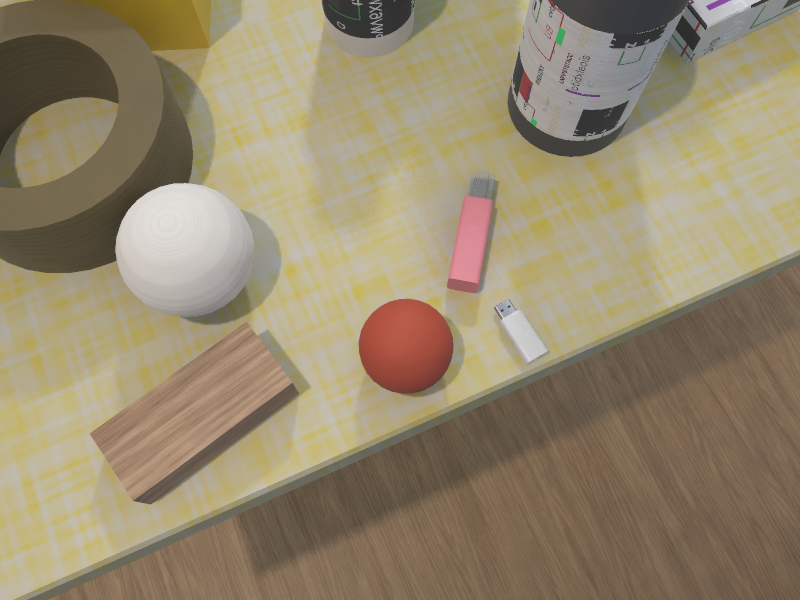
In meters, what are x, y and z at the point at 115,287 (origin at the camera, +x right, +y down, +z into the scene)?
(-0.131, -0.006, 0.343)

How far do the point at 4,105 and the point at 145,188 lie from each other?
0.096 m

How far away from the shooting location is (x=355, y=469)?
3.046ft

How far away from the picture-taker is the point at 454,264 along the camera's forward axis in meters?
0.331

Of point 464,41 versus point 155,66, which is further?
point 464,41

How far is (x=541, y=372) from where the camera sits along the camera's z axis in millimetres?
339

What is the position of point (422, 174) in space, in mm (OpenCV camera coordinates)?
(11, -61, 361)

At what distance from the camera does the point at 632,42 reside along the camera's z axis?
0.284m

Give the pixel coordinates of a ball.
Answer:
(406, 346)

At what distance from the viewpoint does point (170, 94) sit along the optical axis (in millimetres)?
336

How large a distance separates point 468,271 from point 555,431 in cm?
66.0

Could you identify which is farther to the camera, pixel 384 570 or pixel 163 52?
pixel 384 570

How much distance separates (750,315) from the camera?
99.3 cm

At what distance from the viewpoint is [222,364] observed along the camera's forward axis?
30.8 cm

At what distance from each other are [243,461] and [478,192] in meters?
0.159

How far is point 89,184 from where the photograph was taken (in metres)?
0.306

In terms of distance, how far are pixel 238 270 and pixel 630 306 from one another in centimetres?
17.5

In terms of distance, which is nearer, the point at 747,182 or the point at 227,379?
the point at 227,379
